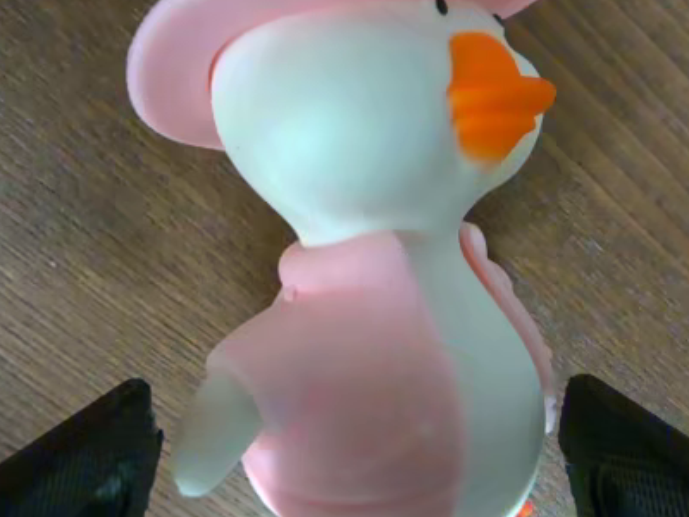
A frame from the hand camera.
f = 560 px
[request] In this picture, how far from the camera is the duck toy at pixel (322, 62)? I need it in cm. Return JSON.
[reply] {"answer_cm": 7.7}
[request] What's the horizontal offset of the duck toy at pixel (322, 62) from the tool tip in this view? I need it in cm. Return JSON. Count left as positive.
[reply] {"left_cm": 0.5}
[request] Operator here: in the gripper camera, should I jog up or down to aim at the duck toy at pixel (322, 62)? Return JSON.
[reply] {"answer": "up"}
